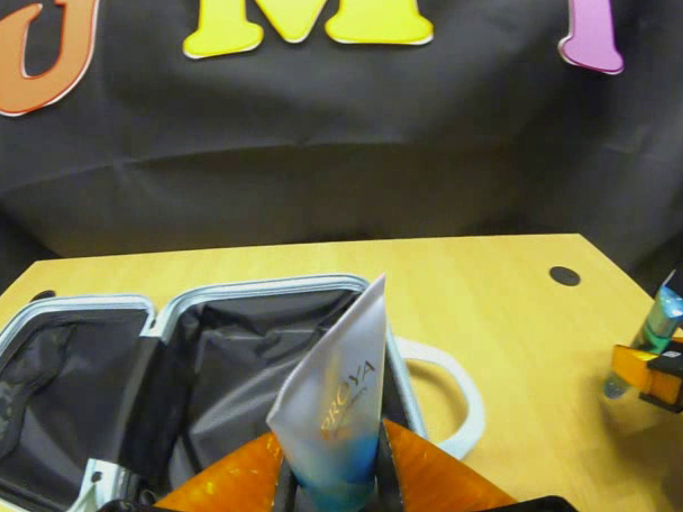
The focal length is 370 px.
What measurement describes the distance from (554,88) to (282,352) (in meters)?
0.572

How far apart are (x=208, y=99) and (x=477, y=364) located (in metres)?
0.512

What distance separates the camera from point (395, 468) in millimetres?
96

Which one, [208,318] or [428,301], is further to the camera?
[428,301]

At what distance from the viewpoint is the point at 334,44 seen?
1.338 ft

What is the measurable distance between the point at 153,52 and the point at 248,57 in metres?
0.151

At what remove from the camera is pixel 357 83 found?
43.8cm

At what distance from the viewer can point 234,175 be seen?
502mm

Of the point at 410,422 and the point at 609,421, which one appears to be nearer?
the point at 410,422

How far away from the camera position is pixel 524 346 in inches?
14.25

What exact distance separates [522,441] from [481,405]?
0.063 m

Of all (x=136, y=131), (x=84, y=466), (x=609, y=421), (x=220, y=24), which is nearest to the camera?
(x=84, y=466)

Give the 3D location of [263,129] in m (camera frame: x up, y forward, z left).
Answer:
(0.201, 0.466, 0.108)

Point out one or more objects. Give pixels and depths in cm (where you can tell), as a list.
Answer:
- white-and-blue tube (336,404): 9.6 cm
- pale suitcase (46,313): 32.6 cm
- bottle (656,319)
- black cloth wall (303,157): 49.2 cm
- wooden table (503,291): 45.3 cm

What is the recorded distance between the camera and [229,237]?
0.559 m

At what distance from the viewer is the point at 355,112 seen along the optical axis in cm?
45.8

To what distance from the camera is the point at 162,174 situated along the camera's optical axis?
1.616ft

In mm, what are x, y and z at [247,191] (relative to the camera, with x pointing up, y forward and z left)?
(111, 518, 140)
